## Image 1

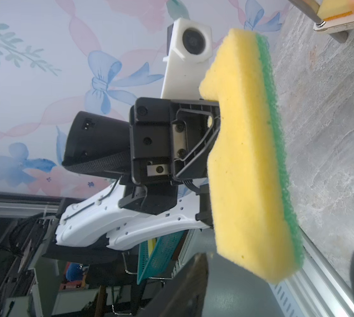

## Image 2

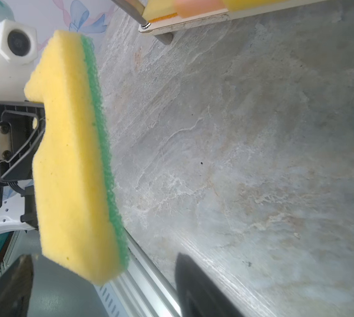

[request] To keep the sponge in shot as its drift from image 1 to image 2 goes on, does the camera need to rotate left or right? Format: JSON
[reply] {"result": "left"}
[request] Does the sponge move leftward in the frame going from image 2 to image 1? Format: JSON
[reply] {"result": "no"}
